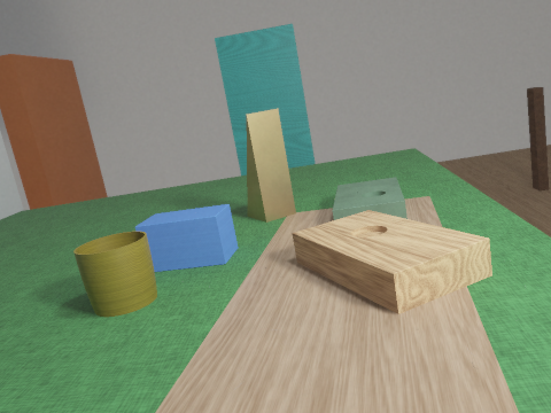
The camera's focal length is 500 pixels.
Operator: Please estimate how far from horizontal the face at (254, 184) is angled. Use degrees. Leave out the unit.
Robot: 89
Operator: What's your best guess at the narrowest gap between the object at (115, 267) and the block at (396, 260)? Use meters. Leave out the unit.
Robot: 0.171
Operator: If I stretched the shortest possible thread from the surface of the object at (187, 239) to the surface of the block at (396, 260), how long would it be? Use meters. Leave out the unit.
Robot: 0.105
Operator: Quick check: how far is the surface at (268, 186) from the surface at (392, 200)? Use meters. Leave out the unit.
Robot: 0.219
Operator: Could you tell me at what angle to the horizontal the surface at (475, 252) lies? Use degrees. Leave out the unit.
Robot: 90
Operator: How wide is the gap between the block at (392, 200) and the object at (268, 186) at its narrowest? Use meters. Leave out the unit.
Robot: 0.075
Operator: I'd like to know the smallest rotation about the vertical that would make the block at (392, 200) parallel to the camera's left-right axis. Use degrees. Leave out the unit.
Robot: 80
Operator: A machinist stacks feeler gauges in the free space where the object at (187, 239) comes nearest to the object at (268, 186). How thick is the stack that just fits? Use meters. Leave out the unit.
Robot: 0.131
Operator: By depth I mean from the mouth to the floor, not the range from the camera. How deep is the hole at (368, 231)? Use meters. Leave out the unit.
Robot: 0.008
